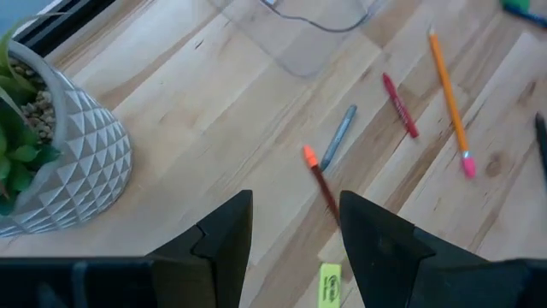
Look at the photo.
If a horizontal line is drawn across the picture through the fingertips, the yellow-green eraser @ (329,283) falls below it.
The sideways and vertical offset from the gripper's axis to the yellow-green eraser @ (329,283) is 5 cm to the right and 17 cm down.
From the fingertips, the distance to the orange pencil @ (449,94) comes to 33 cm.
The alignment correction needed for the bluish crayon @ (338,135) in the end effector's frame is 6 cm to the right and 3 cm down.
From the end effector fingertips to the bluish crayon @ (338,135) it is 22 cm.
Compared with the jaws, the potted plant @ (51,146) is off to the left.
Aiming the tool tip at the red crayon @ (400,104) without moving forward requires 14 cm to the right and 0 cm up.
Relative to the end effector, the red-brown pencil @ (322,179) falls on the right.
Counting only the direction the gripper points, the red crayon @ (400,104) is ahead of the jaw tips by 24 cm.
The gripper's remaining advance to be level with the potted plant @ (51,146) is 6 cm.
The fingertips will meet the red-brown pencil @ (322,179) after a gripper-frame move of 4 cm to the right, 7 cm down and 18 cm forward.
